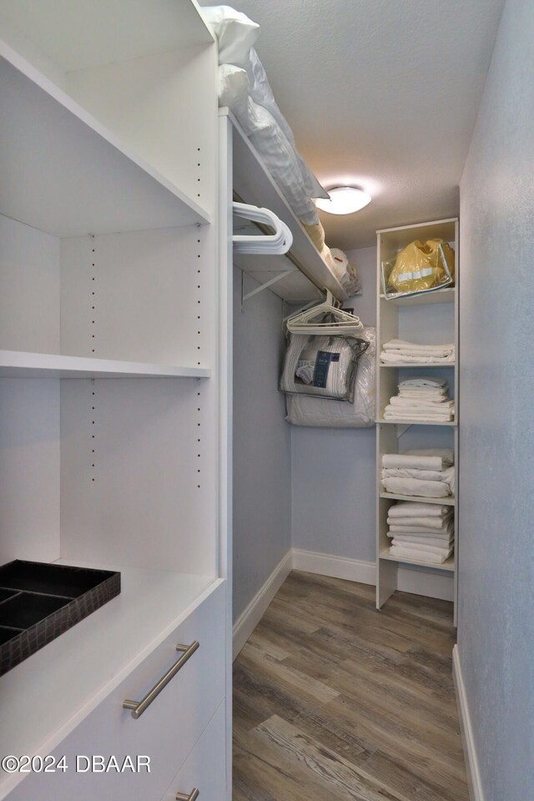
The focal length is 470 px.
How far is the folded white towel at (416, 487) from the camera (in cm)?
264.5
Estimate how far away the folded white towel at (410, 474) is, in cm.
266.4
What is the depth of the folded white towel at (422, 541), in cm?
268.4
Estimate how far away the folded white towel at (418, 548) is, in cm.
265.4
